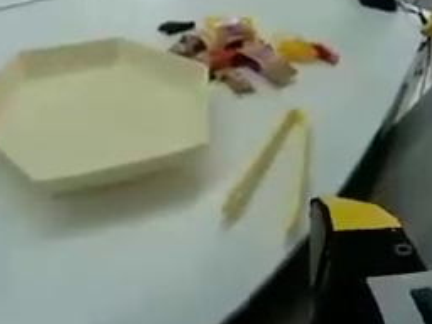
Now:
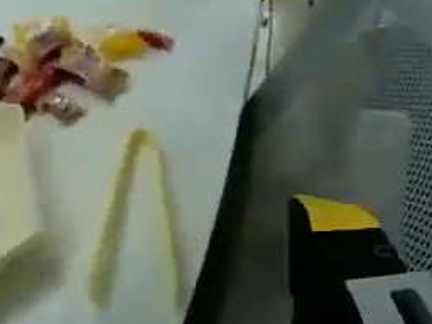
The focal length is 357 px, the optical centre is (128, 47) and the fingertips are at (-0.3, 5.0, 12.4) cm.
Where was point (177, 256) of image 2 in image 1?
[301, 206]
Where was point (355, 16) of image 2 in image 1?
out of view
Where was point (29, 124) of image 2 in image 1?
[210, 86]
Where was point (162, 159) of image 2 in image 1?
[309, 137]
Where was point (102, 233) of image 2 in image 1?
[246, 174]
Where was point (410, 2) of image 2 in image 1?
out of view
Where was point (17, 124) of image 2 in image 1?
[203, 79]
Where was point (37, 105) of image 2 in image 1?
[217, 75]
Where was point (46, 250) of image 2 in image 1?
[198, 173]
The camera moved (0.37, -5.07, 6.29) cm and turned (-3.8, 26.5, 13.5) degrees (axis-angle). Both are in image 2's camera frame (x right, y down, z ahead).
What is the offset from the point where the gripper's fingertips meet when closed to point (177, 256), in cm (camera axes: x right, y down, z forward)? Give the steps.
Match in image 1: (301, 206)
Lens distortion: too large to triangulate
Estimated depth ≈ 19.0 cm
Right of the camera ≈ 3.0 cm
Down from the camera ≈ 12.8 cm
Offset = (right, down, depth) − fingertips = (3.0, 12.8, 19.0) − (-0.3, 5.0, 12.4) = (3.3, 7.8, 6.6) cm
Between the fingers? no
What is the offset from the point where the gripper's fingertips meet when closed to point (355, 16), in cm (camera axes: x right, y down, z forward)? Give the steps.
Match in image 1: out of view, so can't triangulate
Estimated depth ≈ 26.1 cm
Right of the camera ≈ 19.4 cm
Down from the camera ≈ -2.7 cm
Offset = (right, down, depth) − fingertips = (19.4, -2.7, 26.1) − (-0.3, 5.0, 12.4) = (19.7, -7.7, 13.7) cm
Between the fingers? no
